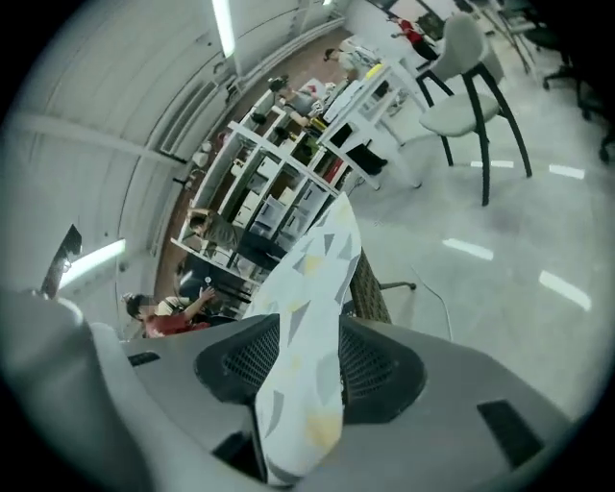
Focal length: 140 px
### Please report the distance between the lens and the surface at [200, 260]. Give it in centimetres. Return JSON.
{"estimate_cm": 217.4}

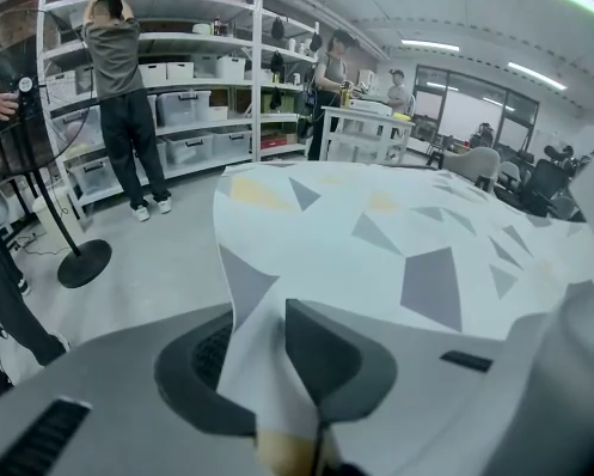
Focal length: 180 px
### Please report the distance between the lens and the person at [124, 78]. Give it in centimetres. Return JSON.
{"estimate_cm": 50.9}

